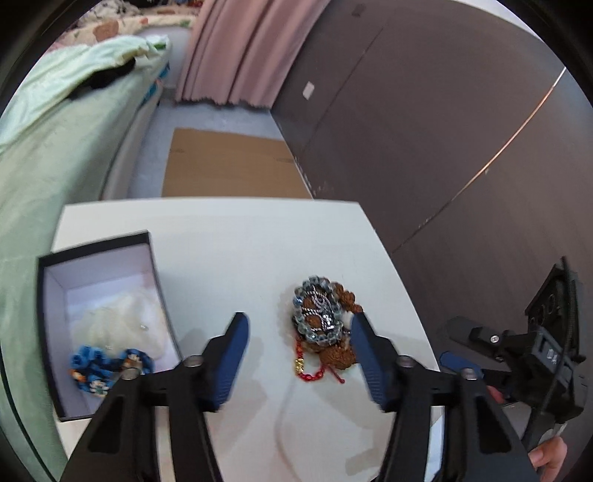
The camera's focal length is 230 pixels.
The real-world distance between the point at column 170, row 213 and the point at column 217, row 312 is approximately 12.4 centimeters.
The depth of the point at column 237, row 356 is 9.0 centimeters.
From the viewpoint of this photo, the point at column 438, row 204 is 55.9 centimeters away.
